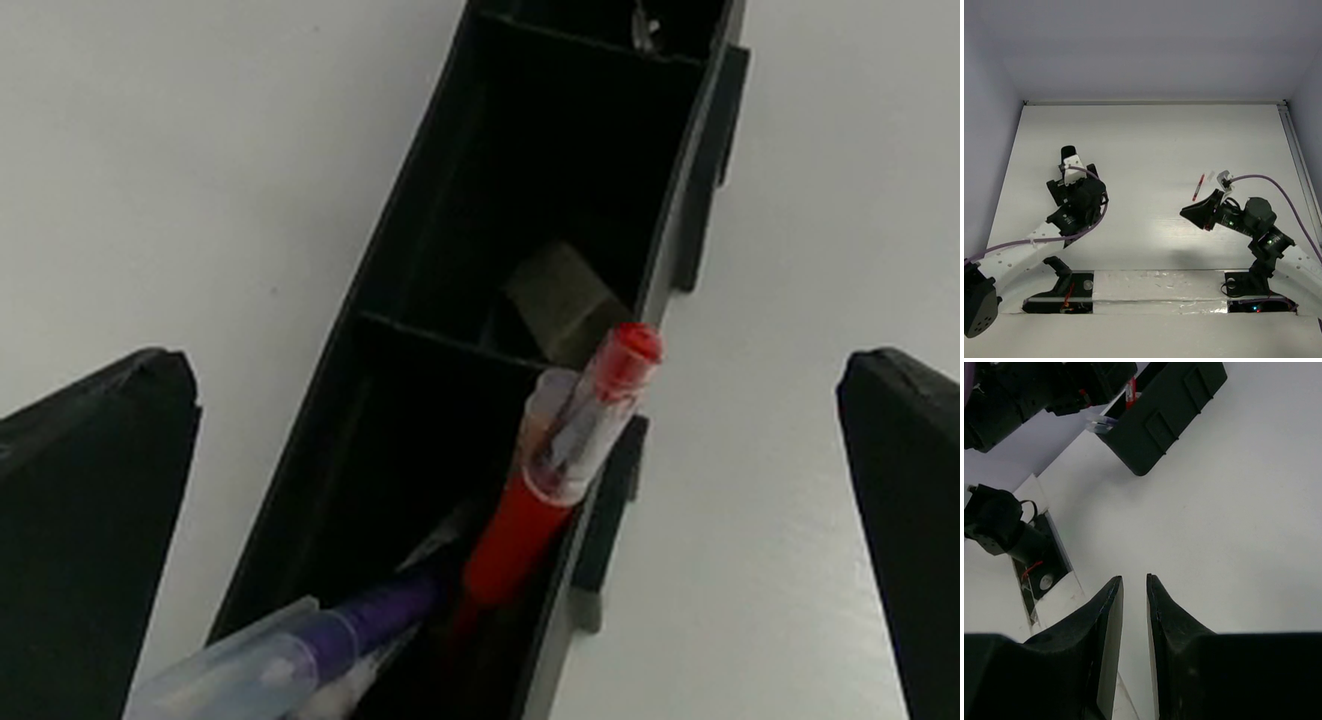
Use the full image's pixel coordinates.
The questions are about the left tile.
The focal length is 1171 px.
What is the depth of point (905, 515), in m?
0.123
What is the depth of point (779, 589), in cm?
27.8
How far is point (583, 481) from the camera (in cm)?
18.5
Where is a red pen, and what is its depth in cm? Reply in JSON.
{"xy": [543, 500], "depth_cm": 18.6}
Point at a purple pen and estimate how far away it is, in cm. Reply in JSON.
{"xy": [297, 691], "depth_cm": 17.6}
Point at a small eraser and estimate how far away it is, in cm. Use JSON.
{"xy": [555, 300], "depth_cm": 26.4}
